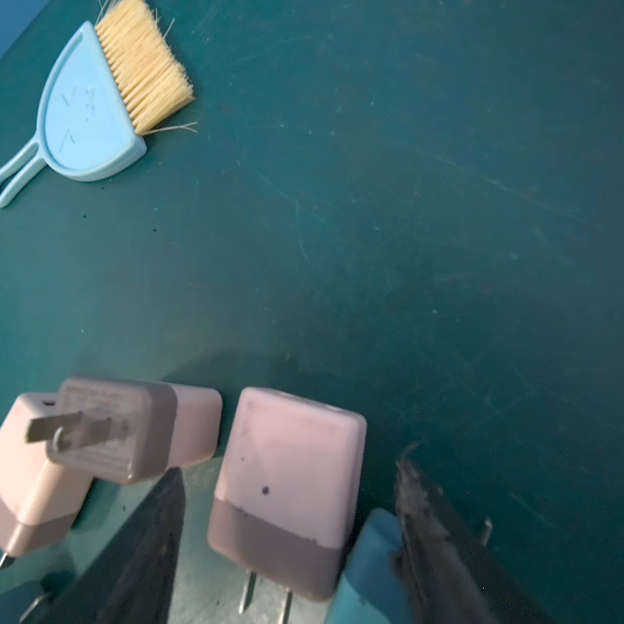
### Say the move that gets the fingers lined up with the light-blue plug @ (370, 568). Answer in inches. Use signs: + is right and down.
0.9, 0.3

